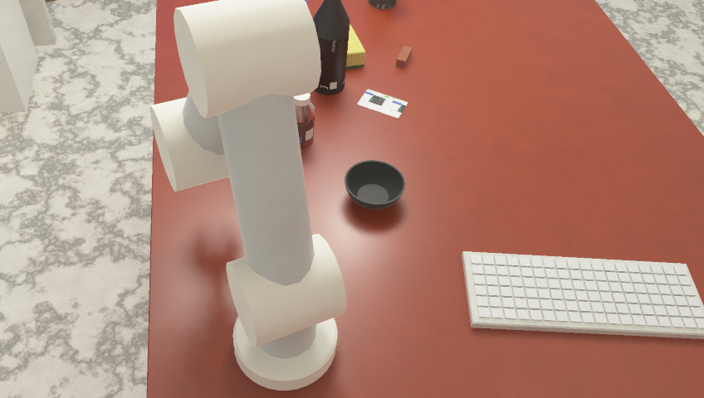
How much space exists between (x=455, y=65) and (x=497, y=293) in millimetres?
582

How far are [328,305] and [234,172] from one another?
0.199 m

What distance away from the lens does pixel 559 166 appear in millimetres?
1166

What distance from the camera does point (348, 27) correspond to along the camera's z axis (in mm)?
1162

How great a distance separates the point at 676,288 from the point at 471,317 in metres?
0.328

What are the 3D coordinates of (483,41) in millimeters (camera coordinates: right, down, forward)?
(291, -349, 1420)

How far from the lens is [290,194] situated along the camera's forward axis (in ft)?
2.248

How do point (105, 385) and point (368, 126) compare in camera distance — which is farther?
point (105, 385)

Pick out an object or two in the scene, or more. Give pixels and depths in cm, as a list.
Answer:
- keyboard (582, 295): 95.6 cm
- bowl (374, 184): 109.4 cm
- card (383, 103): 124.7 cm
- block (403, 57): 132.2 cm

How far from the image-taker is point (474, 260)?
98.4 centimetres

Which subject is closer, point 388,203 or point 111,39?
point 388,203

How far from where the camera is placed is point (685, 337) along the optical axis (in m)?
0.936

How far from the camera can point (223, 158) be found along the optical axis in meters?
0.750

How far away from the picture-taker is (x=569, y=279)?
3.206 feet

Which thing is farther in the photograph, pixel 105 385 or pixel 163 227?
pixel 105 385

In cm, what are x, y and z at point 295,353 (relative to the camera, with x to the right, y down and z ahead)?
(-7.3, 19.9, 82.6)

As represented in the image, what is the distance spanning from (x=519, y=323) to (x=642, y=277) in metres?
0.228

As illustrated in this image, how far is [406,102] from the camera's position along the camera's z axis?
4.115 feet
